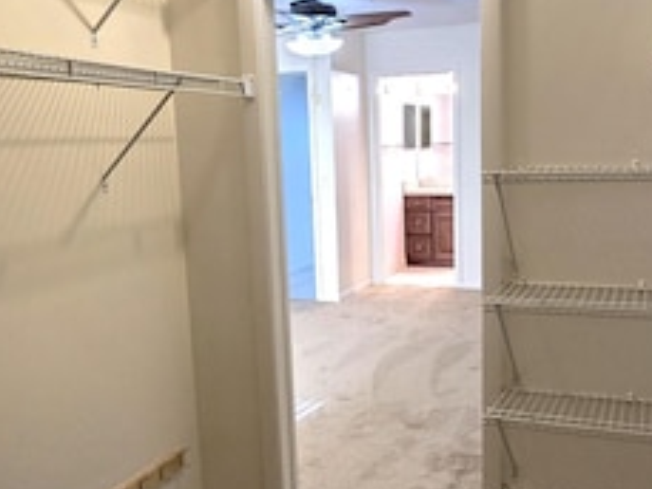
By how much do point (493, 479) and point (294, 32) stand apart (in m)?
2.79

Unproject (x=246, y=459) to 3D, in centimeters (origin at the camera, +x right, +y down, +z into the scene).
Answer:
(-27, 74, 256)

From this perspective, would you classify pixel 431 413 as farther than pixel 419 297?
No

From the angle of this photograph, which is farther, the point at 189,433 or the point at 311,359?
the point at 311,359

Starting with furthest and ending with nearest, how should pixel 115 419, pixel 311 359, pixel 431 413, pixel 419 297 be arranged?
1. pixel 419 297
2. pixel 311 359
3. pixel 431 413
4. pixel 115 419

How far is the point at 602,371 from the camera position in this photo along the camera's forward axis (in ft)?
6.75

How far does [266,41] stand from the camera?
7.61 ft

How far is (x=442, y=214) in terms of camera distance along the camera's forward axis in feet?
25.4

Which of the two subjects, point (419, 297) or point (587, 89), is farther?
point (419, 297)

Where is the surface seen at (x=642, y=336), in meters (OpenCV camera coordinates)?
(0.88, 0.26, 1.99)

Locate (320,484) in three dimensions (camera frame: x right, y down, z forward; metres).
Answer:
(-0.02, 1.01, 3.10)

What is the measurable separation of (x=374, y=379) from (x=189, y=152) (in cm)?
237

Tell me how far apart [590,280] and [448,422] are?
6.08ft

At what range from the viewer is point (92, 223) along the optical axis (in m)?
2.11

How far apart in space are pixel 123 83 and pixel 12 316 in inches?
25.2

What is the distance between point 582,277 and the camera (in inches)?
80.6

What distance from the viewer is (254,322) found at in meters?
2.45

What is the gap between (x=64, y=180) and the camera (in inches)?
79.0

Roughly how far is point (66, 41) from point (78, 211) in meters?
0.45

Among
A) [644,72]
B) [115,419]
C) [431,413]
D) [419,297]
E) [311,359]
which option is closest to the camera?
[644,72]

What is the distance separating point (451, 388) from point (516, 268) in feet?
7.27

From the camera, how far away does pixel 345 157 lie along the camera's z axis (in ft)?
21.6

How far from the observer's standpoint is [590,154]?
6.50 ft
